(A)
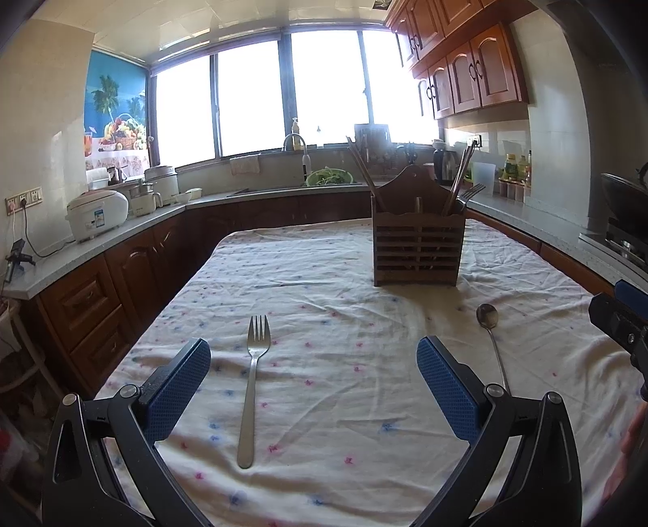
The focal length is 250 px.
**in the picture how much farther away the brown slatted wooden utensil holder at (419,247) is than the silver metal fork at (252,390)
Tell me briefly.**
138 mm.

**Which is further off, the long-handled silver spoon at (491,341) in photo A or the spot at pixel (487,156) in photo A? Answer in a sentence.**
The spot at pixel (487,156) in photo A sits farther back.

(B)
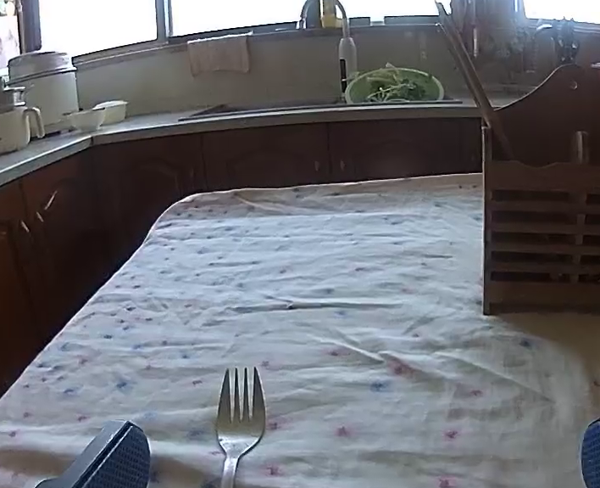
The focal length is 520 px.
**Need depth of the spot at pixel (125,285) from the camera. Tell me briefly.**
Somewhere near 484 mm.

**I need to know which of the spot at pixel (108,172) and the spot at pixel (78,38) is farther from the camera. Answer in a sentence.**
The spot at pixel (78,38) is more distant.

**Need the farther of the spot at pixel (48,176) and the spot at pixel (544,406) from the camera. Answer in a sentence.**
The spot at pixel (48,176), it's more distant.

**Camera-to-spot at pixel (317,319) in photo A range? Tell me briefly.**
Roughly 315 mm.

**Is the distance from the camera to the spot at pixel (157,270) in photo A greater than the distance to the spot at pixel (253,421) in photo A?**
Yes

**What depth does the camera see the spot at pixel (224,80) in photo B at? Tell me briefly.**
Estimated at 1882 mm.

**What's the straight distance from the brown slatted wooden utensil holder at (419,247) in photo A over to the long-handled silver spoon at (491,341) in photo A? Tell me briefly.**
Roughly 174 mm in a straight line.

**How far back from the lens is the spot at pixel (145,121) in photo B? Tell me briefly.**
1584 mm, roughly.

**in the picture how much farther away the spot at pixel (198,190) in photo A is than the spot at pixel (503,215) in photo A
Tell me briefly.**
By about 1042 mm.

